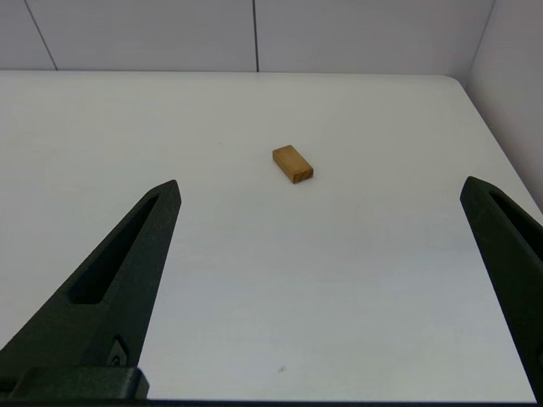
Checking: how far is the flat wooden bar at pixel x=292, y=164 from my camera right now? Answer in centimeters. roughly 45.5 cm
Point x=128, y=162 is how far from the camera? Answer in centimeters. roughly 49.2 cm
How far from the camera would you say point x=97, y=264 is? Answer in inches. roughly 3.5 in
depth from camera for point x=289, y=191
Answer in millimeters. roughly 441 mm
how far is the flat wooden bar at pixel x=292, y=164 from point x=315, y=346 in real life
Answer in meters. roughly 0.228 m
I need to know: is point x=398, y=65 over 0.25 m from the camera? yes
